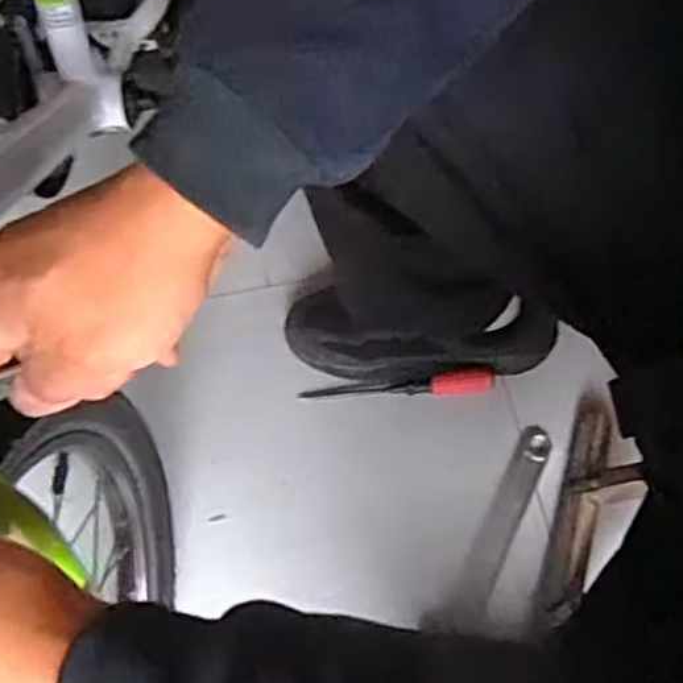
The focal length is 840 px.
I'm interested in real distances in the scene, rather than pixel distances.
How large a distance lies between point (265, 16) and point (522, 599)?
631 mm

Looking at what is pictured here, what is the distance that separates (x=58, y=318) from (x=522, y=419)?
62.5 centimetres

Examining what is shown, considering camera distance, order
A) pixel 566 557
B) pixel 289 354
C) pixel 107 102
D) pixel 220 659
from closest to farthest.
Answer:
pixel 220 659
pixel 107 102
pixel 566 557
pixel 289 354

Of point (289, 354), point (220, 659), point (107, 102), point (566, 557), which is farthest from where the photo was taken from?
point (289, 354)

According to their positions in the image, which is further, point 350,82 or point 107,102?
point 107,102

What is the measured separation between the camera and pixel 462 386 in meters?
0.873

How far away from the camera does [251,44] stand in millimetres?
312

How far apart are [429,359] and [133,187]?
55.6 centimetres

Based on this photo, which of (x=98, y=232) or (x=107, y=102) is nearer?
(x=98, y=232)

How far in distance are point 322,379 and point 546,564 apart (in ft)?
0.968

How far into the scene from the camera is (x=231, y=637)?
0.305 meters

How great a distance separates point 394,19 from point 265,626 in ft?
0.753

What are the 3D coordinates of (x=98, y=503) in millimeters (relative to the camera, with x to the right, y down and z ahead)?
(-192, 128, 669)

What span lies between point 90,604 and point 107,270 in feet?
0.407

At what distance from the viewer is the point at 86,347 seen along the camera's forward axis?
12.70 inches

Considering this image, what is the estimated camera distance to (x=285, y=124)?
0.320 meters

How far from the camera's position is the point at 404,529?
0.834 metres

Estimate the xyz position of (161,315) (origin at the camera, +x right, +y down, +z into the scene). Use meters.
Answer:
(-0.069, -0.010, 0.331)

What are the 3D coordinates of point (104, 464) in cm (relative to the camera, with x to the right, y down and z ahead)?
(-17.4, 9.1, 62.6)

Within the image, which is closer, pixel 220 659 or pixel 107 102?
pixel 220 659

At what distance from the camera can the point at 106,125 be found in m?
0.700

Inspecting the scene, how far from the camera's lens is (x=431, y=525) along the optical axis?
83.4cm

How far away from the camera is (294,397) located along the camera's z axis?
87.8 cm
